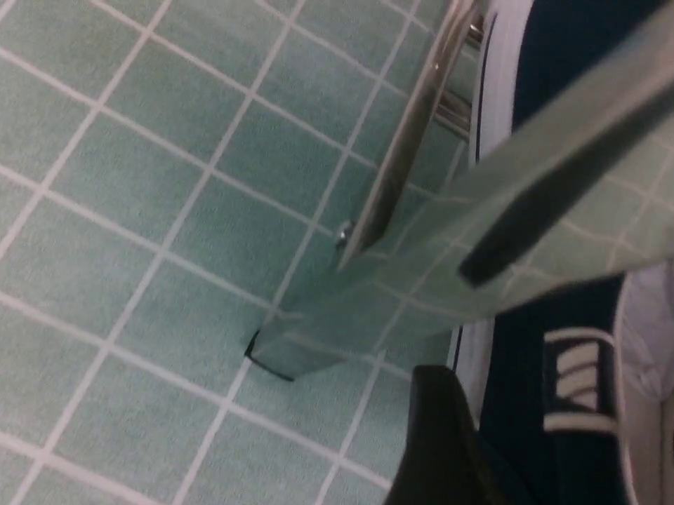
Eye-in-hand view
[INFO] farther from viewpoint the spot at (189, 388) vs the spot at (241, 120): the spot at (241, 120)
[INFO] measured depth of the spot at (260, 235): 25.7 cm
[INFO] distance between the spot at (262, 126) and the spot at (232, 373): 10.5 cm
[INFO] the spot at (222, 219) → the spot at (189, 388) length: 6.7 cm
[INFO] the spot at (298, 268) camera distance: 25.9 cm
